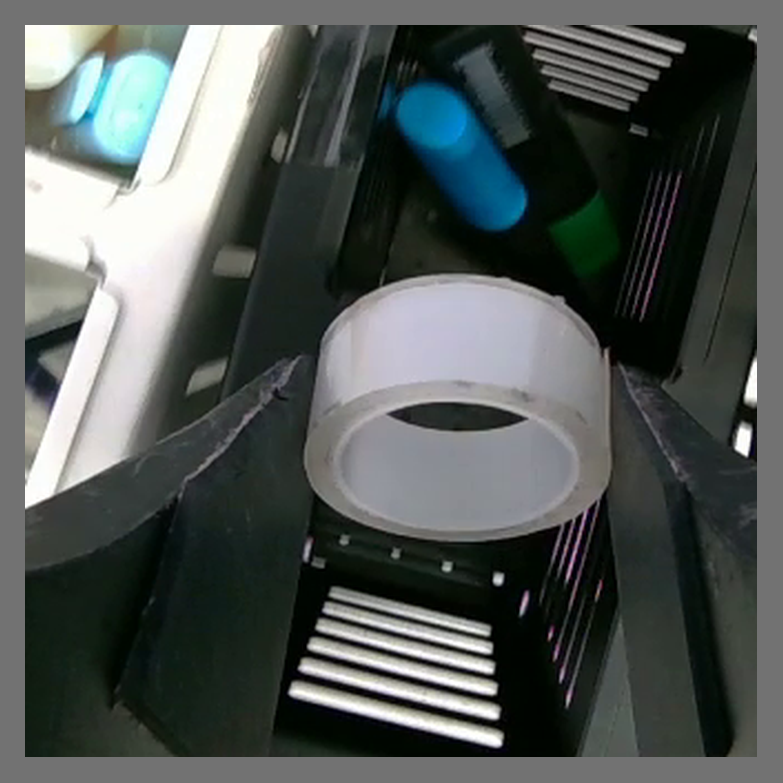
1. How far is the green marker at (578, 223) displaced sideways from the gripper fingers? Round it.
right: 3 centimetres
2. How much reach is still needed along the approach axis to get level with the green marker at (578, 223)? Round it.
8 centimetres
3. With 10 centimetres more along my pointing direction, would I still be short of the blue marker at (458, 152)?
no
